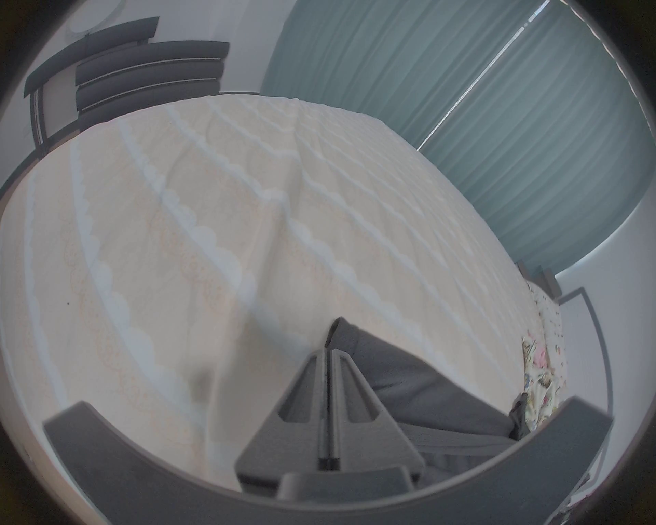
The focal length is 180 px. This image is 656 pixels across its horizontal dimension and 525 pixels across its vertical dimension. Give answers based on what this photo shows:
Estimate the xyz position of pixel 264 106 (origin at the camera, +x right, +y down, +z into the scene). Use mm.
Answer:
(-135, -335, 292)

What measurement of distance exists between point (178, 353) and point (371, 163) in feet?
1.343

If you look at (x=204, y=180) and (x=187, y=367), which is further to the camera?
(x=204, y=180)

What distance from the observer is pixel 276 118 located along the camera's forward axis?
282 millimetres

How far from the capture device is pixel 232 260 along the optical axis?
0.118 m

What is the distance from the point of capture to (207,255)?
4.37 inches

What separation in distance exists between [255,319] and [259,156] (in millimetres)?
198

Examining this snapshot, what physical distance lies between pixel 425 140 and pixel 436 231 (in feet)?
4.110

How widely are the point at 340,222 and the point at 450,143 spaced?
1.429m

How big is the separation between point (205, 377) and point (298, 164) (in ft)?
0.754

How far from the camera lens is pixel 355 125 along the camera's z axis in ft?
1.646

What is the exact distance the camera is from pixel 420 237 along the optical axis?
0.854 feet

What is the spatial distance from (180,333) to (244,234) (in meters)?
0.084

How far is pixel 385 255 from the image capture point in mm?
196

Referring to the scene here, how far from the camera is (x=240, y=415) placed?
0.073m

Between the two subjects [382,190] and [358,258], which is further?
[382,190]

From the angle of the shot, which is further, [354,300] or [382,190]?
[382,190]

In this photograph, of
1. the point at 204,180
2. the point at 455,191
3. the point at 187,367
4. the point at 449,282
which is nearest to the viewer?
the point at 187,367

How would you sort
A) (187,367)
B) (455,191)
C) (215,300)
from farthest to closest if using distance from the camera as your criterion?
(455,191) > (215,300) > (187,367)

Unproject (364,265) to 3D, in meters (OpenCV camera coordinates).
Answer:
(0.037, 0.002, 0.174)

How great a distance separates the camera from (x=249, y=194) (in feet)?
0.510

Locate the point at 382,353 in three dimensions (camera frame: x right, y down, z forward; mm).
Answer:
(43, 71, 125)

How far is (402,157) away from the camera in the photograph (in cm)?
52.6
